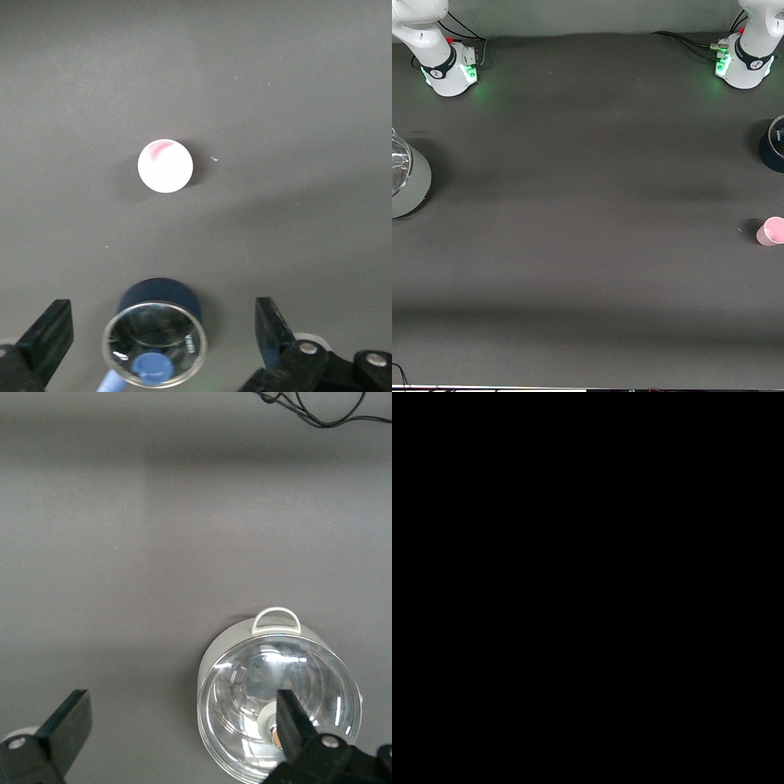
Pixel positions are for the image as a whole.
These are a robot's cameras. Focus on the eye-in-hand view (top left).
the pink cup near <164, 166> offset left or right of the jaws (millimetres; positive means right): -19
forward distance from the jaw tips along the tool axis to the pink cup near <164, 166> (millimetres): 293
